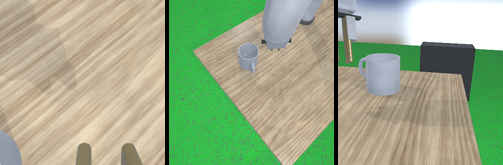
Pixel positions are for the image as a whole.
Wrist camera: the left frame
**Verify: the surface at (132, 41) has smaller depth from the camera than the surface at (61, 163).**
No.

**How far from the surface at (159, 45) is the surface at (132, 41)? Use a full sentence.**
The surface at (159, 45) lies at a distance from the surface at (132, 41) of about 3.6 centimeters.

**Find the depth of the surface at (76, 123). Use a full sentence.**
The range from the camera to the surface at (76, 123) is 21.6 centimeters.

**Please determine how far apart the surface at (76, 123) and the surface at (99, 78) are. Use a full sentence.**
A straight line from the surface at (76, 123) to the surface at (99, 78) would be 5.7 centimeters long.

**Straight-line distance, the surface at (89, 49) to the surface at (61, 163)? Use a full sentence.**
distance from the surface at (89, 49) to the surface at (61, 163) is roughly 12.9 centimeters

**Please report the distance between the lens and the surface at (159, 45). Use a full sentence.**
In camera coordinates, the surface at (159, 45) has a depth of 25.5 centimeters.

